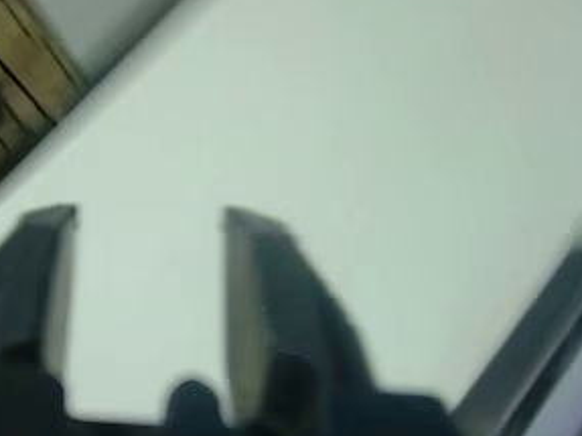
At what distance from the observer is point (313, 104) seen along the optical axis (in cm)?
47.0

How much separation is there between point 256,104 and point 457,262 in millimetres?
240

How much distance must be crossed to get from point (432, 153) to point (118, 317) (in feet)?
0.72

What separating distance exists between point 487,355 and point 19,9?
8.548ft

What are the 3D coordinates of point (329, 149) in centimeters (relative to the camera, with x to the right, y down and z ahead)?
(2.4, -4.6, 42.6)

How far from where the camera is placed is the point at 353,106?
0.45 meters

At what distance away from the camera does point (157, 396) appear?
0.33 m

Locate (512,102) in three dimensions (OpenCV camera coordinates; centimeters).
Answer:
(12.2, -6.5, 38.8)

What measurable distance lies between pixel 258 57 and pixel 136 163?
0.472 ft

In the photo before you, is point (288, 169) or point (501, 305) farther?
point (288, 169)

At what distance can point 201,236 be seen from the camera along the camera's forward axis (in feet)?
1.36

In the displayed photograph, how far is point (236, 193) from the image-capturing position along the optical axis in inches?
17.06

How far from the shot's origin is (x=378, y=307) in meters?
0.32

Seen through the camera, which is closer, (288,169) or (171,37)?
(288,169)

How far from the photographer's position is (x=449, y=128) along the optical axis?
0.39 meters

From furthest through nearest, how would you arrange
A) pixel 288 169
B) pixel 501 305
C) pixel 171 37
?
pixel 171 37
pixel 288 169
pixel 501 305

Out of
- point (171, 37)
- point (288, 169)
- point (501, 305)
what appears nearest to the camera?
point (501, 305)

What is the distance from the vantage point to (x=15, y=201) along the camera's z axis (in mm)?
575

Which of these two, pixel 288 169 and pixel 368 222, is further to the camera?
pixel 288 169

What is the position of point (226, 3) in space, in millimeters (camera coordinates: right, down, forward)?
(-72, -236, 682)

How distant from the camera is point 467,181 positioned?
0.36 m

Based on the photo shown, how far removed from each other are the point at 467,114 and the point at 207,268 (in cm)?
18.0

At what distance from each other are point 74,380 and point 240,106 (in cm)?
26.5
